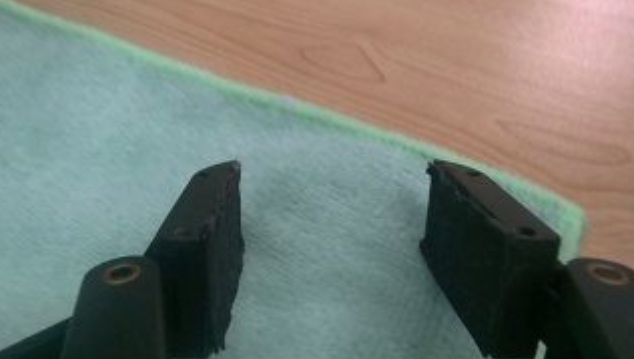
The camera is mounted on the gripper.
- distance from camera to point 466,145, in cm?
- 13.1 centimeters
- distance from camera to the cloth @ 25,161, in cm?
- 12.9 centimeters
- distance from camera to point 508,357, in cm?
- 7.5 centimeters
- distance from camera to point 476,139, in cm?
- 13.2 centimeters
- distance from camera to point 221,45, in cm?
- 15.3 centimeters
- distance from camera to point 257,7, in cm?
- 16.3 centimeters
